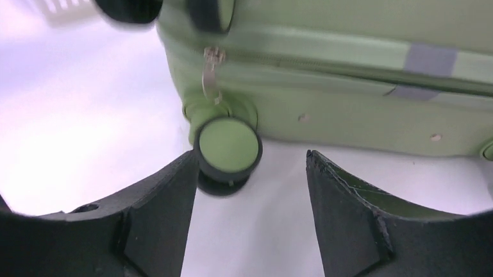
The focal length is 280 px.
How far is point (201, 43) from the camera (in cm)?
18.0
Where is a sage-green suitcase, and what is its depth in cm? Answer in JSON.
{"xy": [362, 58], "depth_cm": 17.6}
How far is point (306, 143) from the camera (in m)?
0.288
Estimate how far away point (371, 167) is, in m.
0.276
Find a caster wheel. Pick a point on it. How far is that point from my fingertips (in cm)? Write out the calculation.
Where the fingertips would meet: at (251, 155), depth ≈ 15.0 cm
Caster wheel: at (228, 148), depth ≈ 21.9 cm
Forward = object depth - fingertip depth = 21.9 - 15.0 = 6.9 cm
Right of the fingertips ≈ -1.9 cm
Down from the fingertips ≈ 0.2 cm
Distance = sqrt(forward^2 + right^2 + down^2) = sqrt(6.9^2 + (-1.9)^2 + 0.2^2) = 7.2 cm
